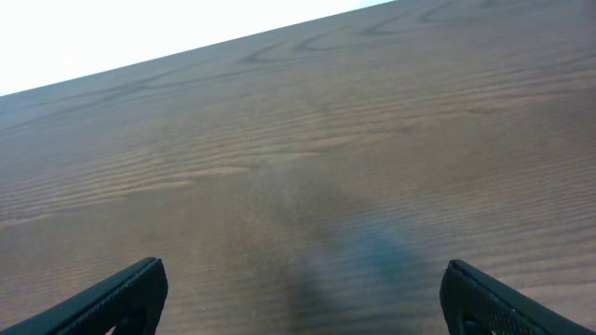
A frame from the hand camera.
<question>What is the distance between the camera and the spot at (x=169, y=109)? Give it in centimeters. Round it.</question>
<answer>It's about 43 centimeters away.</answer>
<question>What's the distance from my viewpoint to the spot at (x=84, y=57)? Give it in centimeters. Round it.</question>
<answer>Close to 56 centimeters.</answer>
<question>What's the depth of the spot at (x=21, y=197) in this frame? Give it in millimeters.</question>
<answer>Estimated at 355 millimeters.</answer>
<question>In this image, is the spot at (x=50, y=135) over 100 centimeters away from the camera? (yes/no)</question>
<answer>No.</answer>
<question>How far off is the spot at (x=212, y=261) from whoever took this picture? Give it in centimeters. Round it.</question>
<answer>Maybe 25 centimeters.</answer>
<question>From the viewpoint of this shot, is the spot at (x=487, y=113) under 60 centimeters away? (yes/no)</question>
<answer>Yes.</answer>
